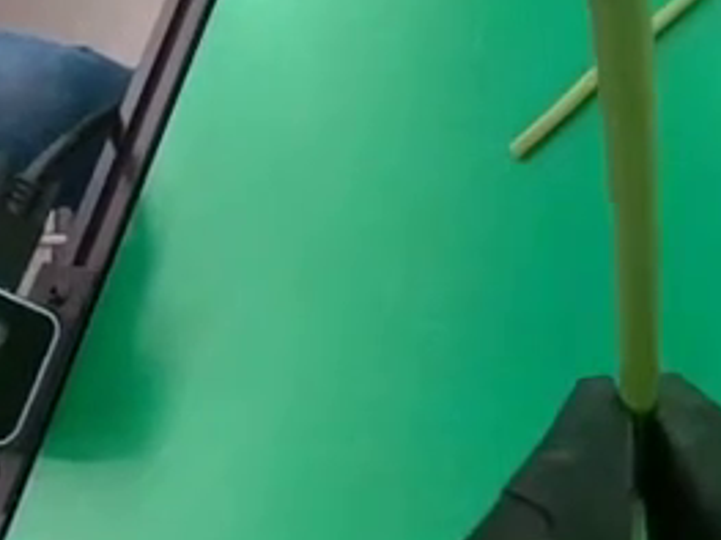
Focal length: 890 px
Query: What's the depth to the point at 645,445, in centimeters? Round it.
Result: about 9 cm
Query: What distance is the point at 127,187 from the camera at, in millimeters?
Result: about 325 mm
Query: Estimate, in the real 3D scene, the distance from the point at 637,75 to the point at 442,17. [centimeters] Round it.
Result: about 23 cm
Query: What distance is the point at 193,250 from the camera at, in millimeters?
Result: about 303 mm
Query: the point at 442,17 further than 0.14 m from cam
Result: yes
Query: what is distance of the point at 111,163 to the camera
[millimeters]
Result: about 331 mm
